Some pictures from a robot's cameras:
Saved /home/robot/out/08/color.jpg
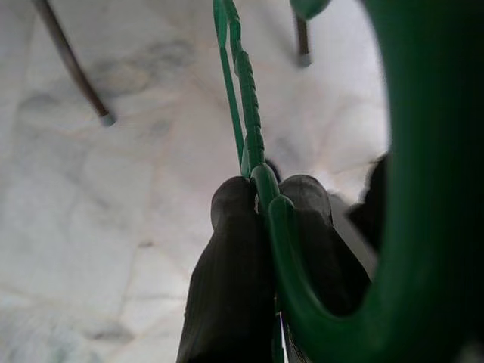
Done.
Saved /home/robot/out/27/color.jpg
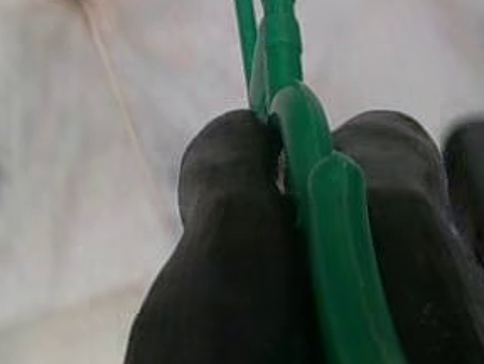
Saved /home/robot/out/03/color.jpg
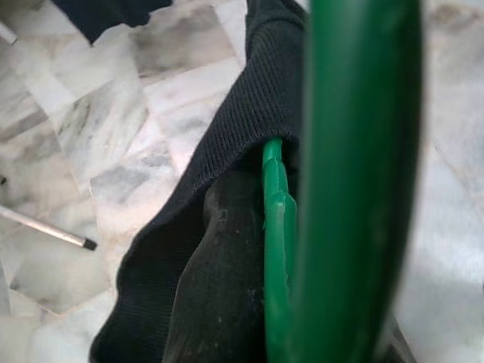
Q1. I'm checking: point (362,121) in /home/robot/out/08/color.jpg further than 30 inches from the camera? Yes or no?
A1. no

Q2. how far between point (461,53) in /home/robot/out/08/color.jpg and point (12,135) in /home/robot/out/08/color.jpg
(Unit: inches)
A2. about 29.3 inches

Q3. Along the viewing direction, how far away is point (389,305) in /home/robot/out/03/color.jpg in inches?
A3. about 2.8 inches

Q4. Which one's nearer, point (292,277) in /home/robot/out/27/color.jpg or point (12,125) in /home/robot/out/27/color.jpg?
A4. point (292,277) in /home/robot/out/27/color.jpg

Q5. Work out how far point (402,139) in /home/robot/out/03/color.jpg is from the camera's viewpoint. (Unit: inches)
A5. about 3.0 inches

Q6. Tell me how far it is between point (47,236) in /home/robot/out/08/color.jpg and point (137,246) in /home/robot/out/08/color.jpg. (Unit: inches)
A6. about 7.7 inches

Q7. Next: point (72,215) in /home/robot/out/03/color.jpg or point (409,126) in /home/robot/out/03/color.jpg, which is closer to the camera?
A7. point (409,126) in /home/robot/out/03/color.jpg

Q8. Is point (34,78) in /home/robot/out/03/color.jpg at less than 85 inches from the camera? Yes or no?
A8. yes

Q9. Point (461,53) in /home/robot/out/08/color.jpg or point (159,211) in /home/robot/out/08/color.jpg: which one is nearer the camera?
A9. point (461,53) in /home/robot/out/08/color.jpg

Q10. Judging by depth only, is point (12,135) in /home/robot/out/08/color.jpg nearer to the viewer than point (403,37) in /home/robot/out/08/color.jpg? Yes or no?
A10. no

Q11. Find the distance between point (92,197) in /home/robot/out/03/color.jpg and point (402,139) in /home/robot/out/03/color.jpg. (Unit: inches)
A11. about 39.9 inches

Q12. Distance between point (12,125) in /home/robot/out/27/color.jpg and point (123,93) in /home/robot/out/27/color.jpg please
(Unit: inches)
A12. about 4.8 inches

